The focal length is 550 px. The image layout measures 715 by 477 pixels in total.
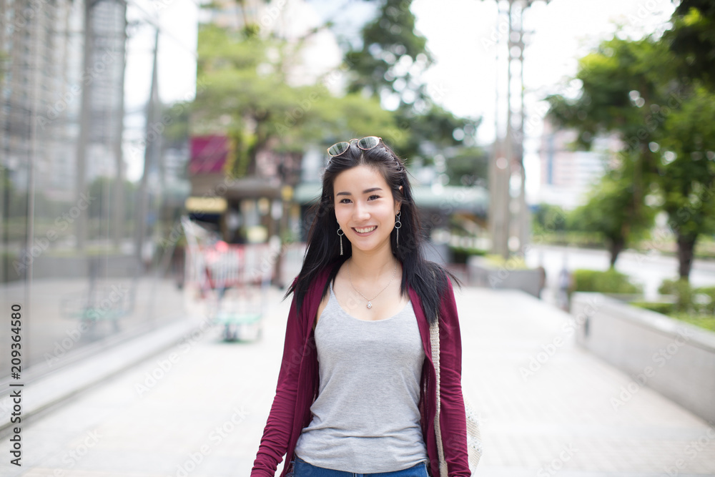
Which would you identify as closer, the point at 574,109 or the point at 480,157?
the point at 574,109

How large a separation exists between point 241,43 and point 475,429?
14.9m

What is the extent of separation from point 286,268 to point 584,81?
29.3 ft

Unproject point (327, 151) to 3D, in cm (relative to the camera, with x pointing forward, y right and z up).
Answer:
(188, -10, 30)

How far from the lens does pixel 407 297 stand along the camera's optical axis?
1757 mm

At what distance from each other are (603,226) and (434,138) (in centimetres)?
619

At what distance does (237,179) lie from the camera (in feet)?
51.5

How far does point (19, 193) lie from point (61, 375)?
176cm

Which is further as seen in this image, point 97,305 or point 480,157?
point 480,157

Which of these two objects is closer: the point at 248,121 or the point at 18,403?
the point at 18,403

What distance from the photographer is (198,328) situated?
8.16 metres

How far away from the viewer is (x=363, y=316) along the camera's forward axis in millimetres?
1723

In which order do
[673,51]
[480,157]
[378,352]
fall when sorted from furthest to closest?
[480,157]
[673,51]
[378,352]

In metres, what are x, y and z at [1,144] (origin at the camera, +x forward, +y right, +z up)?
(4.93, -3.17, 0.84)

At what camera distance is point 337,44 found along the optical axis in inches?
574

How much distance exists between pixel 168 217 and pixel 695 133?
7.94 metres

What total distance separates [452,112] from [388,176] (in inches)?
679

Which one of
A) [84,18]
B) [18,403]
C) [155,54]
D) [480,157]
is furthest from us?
[480,157]

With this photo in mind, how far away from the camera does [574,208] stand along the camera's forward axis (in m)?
19.2

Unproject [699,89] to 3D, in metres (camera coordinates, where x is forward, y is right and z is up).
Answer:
(6.07, 3.75, 1.64)

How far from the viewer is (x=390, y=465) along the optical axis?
1.59 meters

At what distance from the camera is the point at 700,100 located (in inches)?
315

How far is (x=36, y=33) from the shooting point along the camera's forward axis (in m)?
5.21
